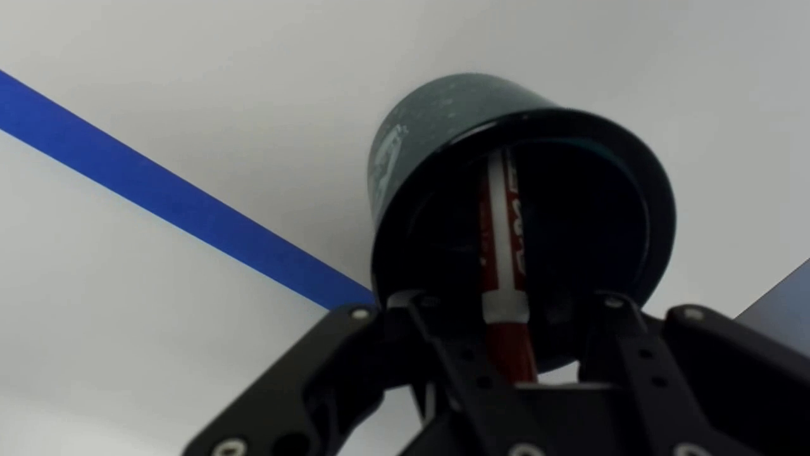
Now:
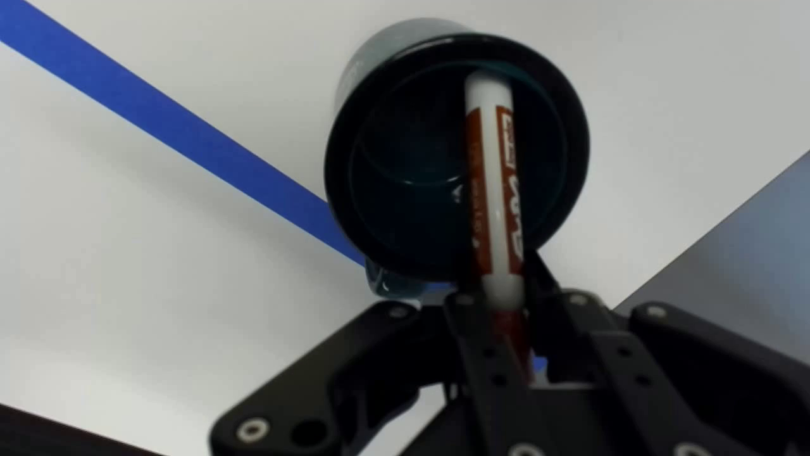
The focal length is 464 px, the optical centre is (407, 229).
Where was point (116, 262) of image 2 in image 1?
[126, 353]
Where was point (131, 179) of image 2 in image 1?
[144, 268]
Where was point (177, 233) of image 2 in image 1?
[194, 321]
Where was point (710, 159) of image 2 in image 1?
[766, 223]
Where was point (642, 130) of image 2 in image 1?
[695, 197]
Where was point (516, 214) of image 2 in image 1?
moved
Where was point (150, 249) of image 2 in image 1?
[164, 339]
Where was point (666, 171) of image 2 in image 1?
[720, 237]
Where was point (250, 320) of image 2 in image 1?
hidden
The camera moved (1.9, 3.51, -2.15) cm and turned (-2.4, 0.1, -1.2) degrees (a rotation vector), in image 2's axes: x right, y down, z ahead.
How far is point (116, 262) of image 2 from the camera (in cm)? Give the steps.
In image 1: (126, 353)
Lens distortion: small
Without the rotation = (126, 353) rotated by (2.4, -0.1, 1.2) degrees = (125, 327)
Disparity in y = 327 − 262 = 65 px
Pixels from centre = 327 − 229 = 98 px
Depth = (focal length × move down − pixels from centre × move ahead) / disparity = (464 × 3.51 − 98 × (-2.15)) / 65 = (1628.64 − (-210.7)) / 65 = 1839.34 / 65 = 28.3 cm
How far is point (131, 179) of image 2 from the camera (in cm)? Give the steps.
In image 1: (144, 268)
Lens distortion: small
Without the rotation = (144, 268) rotated by (2.4, -0.1, 1.2) degrees = (143, 243)
Disparity in y = 243 − 179 = 64 px
Pixels from centre = 243 − 229 = 14 px
Depth = (focal length × move down − pixels from centre × move ahead) / disparity = (464 × 3.51 − 14 × (-2.15)) / 64 = (1628.64 − (-30.1)) / 64 = 1658.74 / 64 = 25.9 cm
